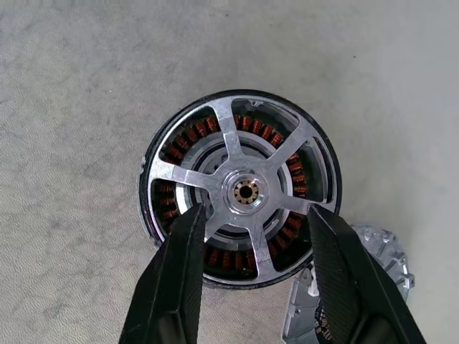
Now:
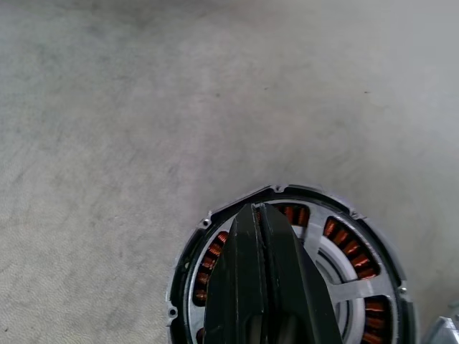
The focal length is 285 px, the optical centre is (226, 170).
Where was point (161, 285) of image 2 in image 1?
[136, 156]
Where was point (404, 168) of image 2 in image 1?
[359, 130]
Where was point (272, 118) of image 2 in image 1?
[268, 52]
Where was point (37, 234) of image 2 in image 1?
[37, 83]
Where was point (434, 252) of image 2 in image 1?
[356, 198]
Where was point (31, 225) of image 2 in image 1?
[33, 73]
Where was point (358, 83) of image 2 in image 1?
[351, 48]
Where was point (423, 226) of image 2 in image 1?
[356, 177]
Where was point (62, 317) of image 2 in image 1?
[48, 155]
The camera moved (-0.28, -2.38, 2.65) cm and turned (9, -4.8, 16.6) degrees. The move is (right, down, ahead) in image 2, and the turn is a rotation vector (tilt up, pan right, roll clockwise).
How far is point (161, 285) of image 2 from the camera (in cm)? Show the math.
Same point in image 1: (136, 156)
Lens distortion: small
Corrected for the turn = (136, 156) rotated by (-9, 4.8, -16.6) degrees = (167, 223)
Shift in y = 223 - 285 = -62 px
Pixels from centre = 223 - 170 = 53 px
Depth = (focal length · move down - pixels from centre · move ahead) / shift = (285 · (-2.38) - 53 · 2.65) / (-62) = (-678.3 - 140.45) / (-62) = -818.75 / (-62) = 13.2 cm
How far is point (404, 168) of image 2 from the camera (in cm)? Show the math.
Same point in image 1: (359, 130)
Lens distortion: small
Corrected for the turn = (359, 130) rotated by (-9, 4.8, -16.6) degrees = (375, 133)
Shift in y = 133 - 168 = -35 px
Pixels from centre = 133 - 170 = -37 px
Depth = (focal length · move down - pixels from centre · move ahead) / shift = (285 · (-2.38) - (-37) · 2.65) / (-35) = (-678.3 - (-98.05)) / (-35) = -580.25 / (-35) = 16.6 cm
